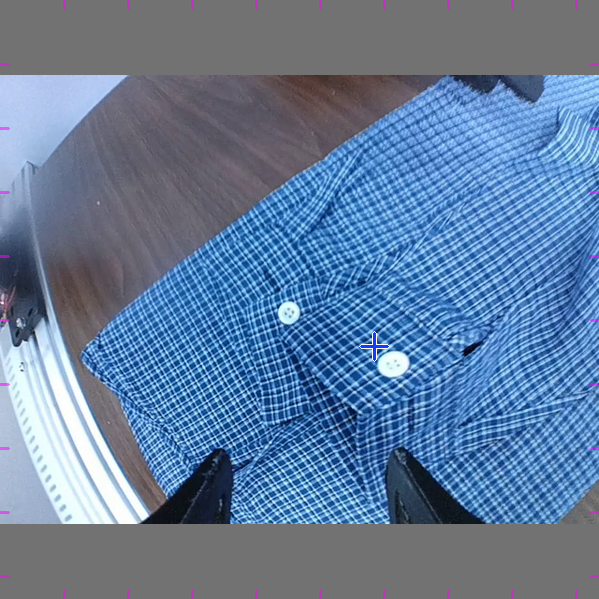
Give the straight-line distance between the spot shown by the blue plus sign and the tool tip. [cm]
7.4
